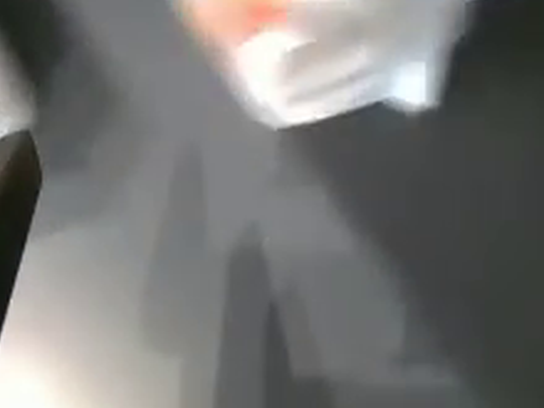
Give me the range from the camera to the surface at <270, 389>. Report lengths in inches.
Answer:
Approximately 9.1 inches
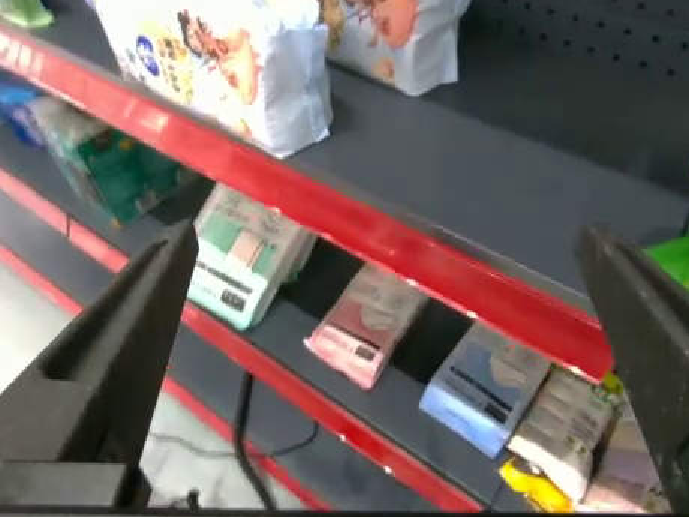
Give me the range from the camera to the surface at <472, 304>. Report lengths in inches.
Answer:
Approximately 13.0 inches
